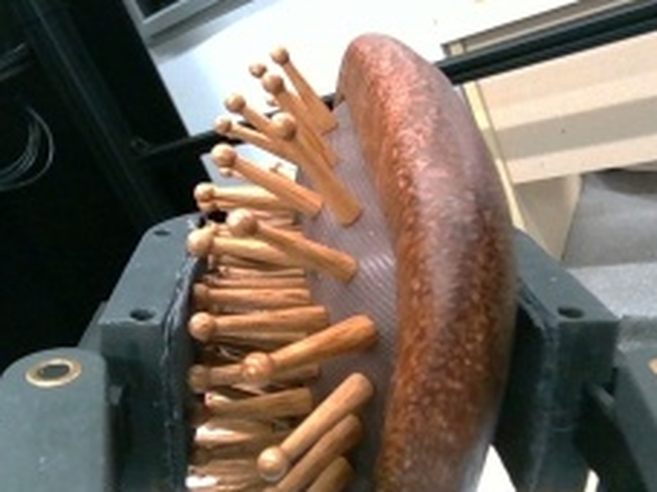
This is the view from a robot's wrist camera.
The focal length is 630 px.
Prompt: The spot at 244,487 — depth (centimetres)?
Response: 8.8

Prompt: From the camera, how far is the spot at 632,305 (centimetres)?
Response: 142.2

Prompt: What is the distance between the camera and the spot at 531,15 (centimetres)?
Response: 112.2

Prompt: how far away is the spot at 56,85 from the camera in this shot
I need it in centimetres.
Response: 136.3

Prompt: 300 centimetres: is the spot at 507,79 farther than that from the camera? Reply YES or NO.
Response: NO

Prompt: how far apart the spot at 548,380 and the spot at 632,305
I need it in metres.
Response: 1.482

